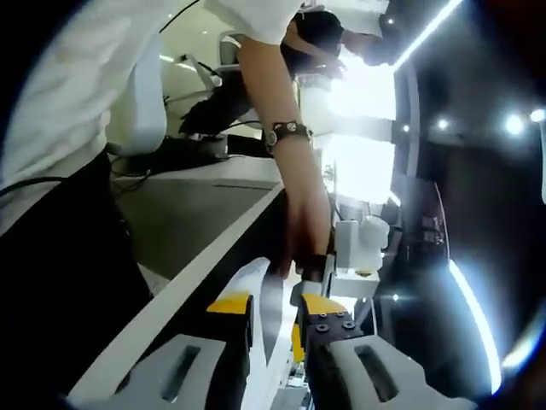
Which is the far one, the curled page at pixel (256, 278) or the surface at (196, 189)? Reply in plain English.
The surface at (196, 189) is further away.

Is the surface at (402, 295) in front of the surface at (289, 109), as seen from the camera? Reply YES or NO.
NO

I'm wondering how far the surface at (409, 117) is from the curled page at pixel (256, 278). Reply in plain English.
Somewhere around 453.4 cm.

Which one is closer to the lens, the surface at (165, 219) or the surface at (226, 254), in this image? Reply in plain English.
Going with the surface at (226, 254).

